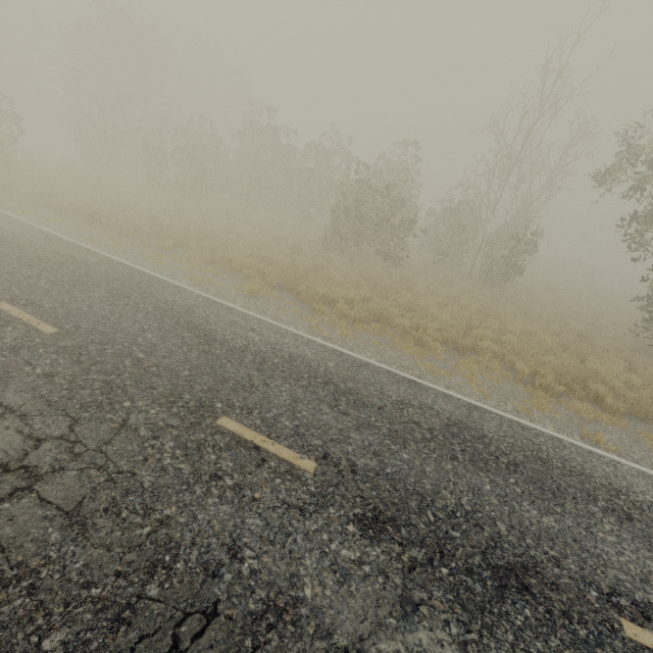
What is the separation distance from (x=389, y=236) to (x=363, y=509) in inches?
629

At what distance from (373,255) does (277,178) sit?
12221mm

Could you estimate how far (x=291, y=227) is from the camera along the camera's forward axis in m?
22.6

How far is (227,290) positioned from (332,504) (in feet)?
24.5

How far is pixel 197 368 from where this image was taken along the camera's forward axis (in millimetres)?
5543

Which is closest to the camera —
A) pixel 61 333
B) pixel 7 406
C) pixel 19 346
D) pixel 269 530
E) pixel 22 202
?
pixel 269 530

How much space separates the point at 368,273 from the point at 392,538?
11669 mm

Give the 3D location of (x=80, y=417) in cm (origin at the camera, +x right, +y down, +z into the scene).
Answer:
(-309, 115, 410)

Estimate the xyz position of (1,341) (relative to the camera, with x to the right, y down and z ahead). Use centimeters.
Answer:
(-502, 23, 505)

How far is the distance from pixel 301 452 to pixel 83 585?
2.42 meters

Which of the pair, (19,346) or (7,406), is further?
(19,346)

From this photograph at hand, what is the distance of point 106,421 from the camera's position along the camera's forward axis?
13.6 feet

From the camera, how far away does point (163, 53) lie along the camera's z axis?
98.6 feet

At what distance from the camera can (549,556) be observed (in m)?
3.82

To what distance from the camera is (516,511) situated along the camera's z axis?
170 inches

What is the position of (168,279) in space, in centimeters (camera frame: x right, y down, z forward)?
(-444, -134, 919)

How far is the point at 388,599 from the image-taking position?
3.04m

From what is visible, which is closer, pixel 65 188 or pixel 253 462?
pixel 253 462

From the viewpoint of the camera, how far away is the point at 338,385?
20.1ft

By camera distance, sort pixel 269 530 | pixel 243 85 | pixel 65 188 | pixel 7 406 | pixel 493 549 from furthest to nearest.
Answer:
pixel 243 85
pixel 65 188
pixel 7 406
pixel 493 549
pixel 269 530

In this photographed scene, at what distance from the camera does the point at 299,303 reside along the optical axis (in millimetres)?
10211

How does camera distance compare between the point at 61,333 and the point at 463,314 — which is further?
the point at 463,314
